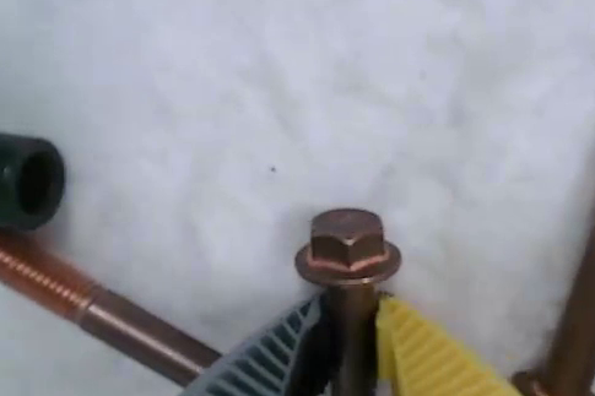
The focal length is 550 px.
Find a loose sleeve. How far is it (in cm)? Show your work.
Pixel: (12, 179)
Edges: (20, 135), (20, 231)
Size in the image = 231 - 135 = 96 px
Actual size: about 2.1 cm
Distance from the camera = focal length * actual size / size in the image = 550 * 2.1 / 96 = 12.0 cm
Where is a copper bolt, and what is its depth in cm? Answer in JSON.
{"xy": [346, 253], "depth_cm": 11.0}
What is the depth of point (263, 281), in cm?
13.8
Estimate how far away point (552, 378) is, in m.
0.13
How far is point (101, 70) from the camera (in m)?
0.12
